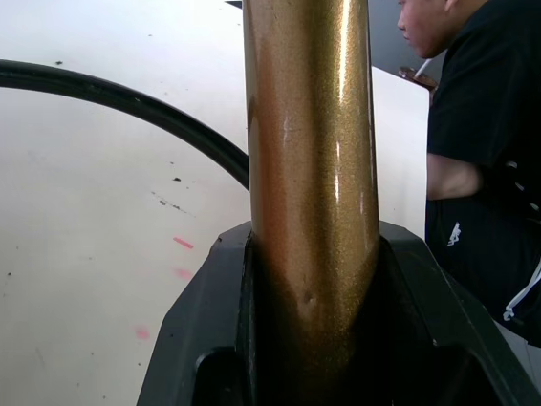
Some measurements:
How far does the spot at (279, 202) lie from the point of view of this shot?
A. 7.0 centimetres
B. 4.6 centimetres
-> A. 7.0 centimetres
For this image, determine the depth of the spot at (469, 252).
A. 68.4 centimetres
B. 31.7 centimetres
-> A. 68.4 centimetres
Is the spot at (320, 397) located more distant from the camera compared to the spot at (407, 150)?
A. No
B. Yes
-> A. No
